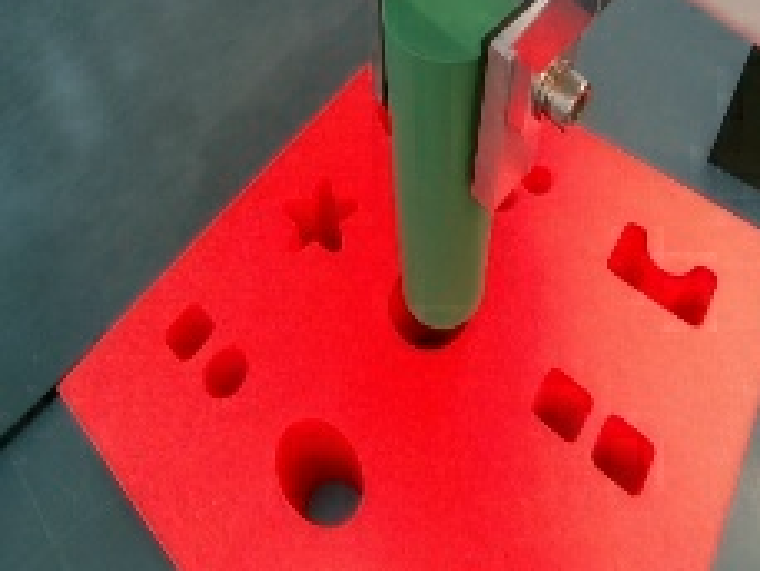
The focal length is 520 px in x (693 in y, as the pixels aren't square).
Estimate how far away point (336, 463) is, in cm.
22.3
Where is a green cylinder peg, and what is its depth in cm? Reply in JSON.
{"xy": [439, 8], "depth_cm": 12.3}
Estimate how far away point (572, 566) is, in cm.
17.2
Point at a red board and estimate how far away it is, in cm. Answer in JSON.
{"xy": [559, 473], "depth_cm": 18.7}
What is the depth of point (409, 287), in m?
0.185
